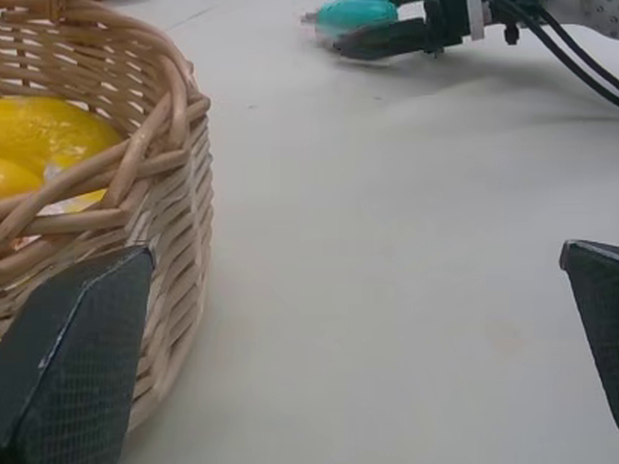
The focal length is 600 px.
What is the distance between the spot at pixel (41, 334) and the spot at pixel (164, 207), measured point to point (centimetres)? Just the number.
9.0
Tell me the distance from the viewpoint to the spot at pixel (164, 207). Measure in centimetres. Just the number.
15.4
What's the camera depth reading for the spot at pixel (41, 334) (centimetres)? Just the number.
6.6
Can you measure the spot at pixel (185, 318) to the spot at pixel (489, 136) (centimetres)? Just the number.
24.1
